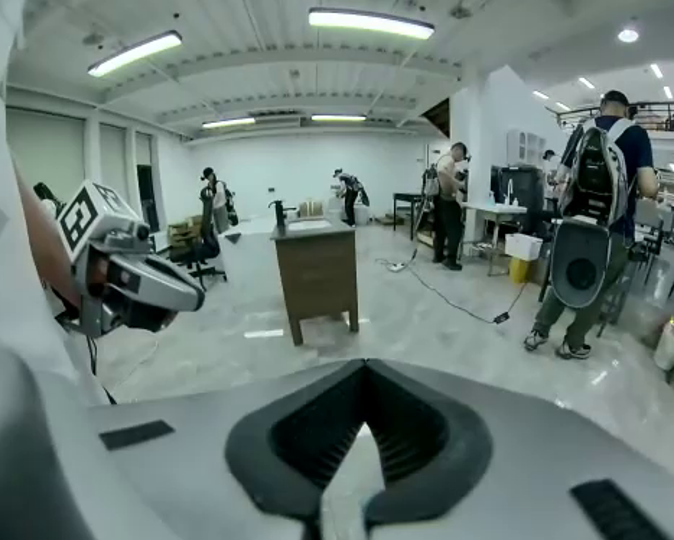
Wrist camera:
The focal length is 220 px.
Depth to pixel x=259, y=135, please. -> Estimated at 4.39 m.
Depth to pixel x=197, y=262, please. -> Estimated at 2.27 m.
Depth to pixel x=270, y=350, please. -> Estimated at 1.44 m.
